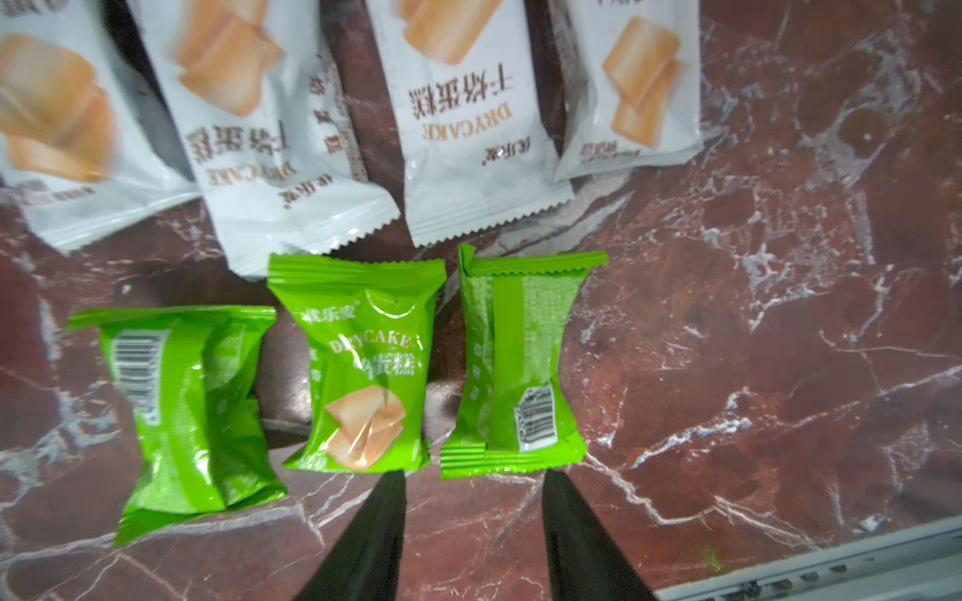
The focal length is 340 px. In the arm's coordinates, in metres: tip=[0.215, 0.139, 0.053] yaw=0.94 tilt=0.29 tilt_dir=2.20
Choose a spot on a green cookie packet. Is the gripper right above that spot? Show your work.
Green cookie packet: pixel (516, 430)
Where the gripper would land: (468, 434)
Error right in the picture ~ 0.016 m
Error up in the picture ~ 0.003 m
Picture right, in the arm's axes = (cos(yaw), sin(yaw)) = (cos(0.94), sin(0.94)) = (0.590, 0.808)
Picture up, in the arm's axes = (-sin(yaw), cos(yaw)) = (-0.808, 0.590)
Move = error right * picture right + error up * picture up = 0.016 * (0.590, 0.808) + 0.003 * (-0.808, 0.590) = (0.007, 0.015) m
New position = tip + move = (0.215, 0.139) + (0.007, 0.015) = (0.222, 0.154) m
Length of the move = sqrt(0.007**2 + 0.015**2) = 0.017 m
Lined up (within 0.02 m)? 0.017 < 0.02, so yes
